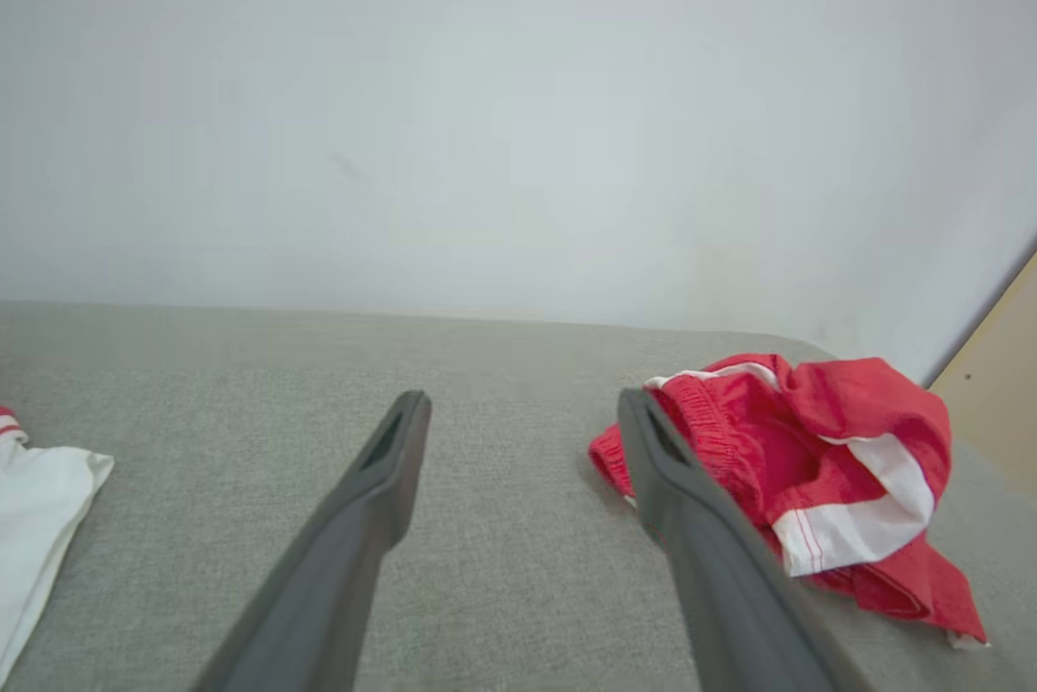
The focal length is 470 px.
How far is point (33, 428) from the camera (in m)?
0.207
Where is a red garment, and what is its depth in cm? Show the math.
Position in the image: (817, 438)
Edge pixels: (759, 355), (985, 638)
Span in pixels = sqrt((985 - 759)^2 + (638 - 355)^2) = 362 px
Physical span ≈ 18.3 cm
Depth = focal length * physical span / span in pixels = 470 * 18.3 / 362 = 23.8 cm
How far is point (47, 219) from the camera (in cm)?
41.8
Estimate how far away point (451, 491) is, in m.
0.235
